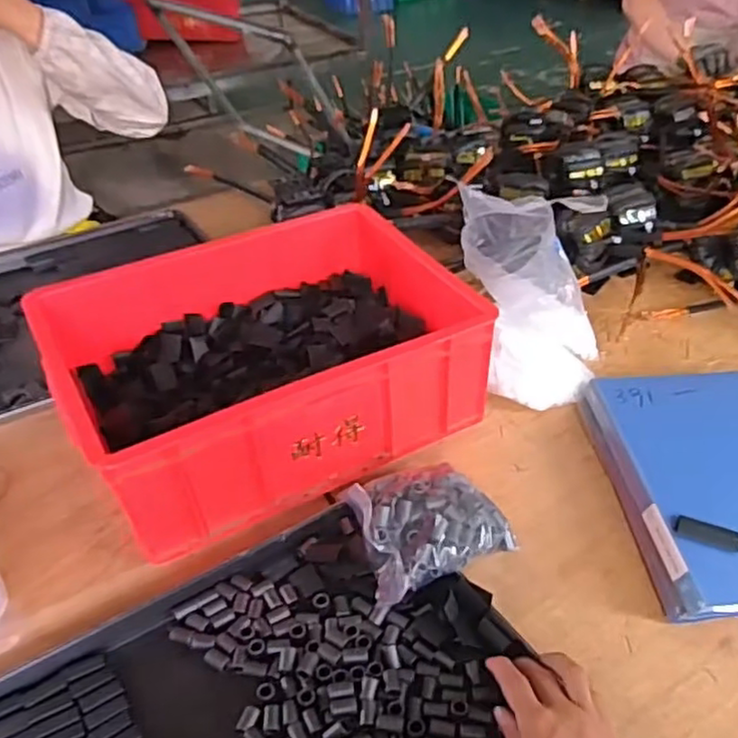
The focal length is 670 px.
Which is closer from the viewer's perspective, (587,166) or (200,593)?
(200,593)

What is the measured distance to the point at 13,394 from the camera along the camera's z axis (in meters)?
0.83

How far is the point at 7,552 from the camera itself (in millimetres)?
641

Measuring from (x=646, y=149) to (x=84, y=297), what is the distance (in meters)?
0.99

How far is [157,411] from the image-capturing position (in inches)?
28.51

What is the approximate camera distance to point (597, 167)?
44.08 inches

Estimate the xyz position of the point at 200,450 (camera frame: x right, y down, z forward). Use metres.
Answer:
(-0.146, 0.076, 0.602)

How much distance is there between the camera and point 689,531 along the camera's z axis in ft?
1.89

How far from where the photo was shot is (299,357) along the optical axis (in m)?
0.77

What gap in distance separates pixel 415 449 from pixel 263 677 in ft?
0.98

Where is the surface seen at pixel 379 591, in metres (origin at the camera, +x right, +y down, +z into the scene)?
(0.010, 0.194, 0.560)

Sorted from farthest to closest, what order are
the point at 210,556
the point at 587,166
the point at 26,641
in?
the point at 587,166, the point at 210,556, the point at 26,641

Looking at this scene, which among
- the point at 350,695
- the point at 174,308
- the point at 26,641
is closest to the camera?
the point at 350,695

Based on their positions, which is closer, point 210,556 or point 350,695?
point 350,695

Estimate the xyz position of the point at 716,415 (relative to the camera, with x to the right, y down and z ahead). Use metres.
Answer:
(0.382, 0.054, 0.707)

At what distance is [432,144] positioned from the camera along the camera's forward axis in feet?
4.02

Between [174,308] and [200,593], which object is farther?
[174,308]

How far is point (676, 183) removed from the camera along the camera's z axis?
3.542 ft

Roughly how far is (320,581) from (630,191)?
73.8cm

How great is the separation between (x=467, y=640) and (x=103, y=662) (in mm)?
304

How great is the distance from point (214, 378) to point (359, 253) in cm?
25.4

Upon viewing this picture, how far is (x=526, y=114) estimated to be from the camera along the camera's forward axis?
49.35 inches

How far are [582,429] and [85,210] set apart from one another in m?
1.05
